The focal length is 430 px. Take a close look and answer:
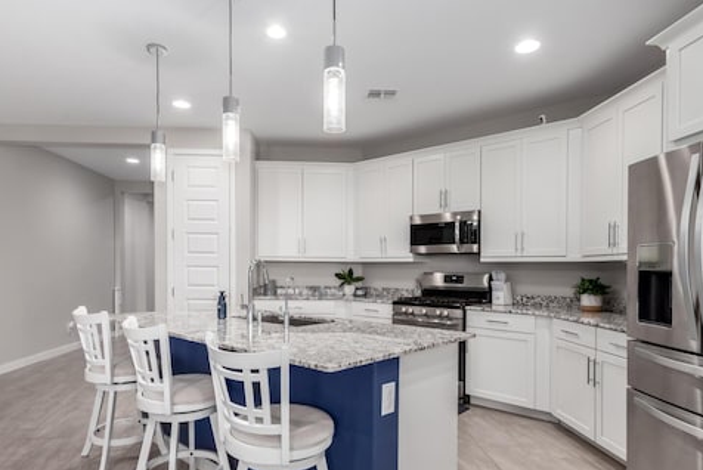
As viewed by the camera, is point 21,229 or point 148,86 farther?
point 21,229

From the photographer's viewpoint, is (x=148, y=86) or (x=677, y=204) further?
(x=148, y=86)

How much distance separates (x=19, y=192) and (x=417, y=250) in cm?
499

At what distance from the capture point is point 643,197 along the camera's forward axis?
2246 millimetres

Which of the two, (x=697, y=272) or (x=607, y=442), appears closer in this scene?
(x=697, y=272)

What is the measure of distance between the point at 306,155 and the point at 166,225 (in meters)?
1.97

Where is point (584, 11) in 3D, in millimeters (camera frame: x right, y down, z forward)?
(1379, -1323, 2644)

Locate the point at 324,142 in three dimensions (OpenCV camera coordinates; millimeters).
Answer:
(-356, -1166, 5509)

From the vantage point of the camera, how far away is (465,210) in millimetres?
4372

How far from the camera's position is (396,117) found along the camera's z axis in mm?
4543

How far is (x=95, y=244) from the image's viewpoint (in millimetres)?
7061

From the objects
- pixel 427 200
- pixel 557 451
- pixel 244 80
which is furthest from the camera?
pixel 427 200

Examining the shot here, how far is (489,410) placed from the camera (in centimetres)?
387

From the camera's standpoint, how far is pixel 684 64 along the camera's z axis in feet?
7.54

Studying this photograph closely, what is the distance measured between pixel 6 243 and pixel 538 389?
6.06m

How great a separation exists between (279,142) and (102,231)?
4.05 metres

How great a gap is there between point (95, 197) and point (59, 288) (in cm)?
177

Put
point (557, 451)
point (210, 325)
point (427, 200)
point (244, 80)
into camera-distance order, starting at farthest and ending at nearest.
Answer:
point (427, 200) > point (244, 80) > point (557, 451) > point (210, 325)

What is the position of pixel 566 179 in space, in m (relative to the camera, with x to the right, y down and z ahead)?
(1.84, -0.47, 3.75)

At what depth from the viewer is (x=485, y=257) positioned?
13.9ft

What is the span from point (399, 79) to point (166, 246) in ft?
9.93

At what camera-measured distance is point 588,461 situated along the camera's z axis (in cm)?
285

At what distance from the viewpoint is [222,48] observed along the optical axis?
9.98ft
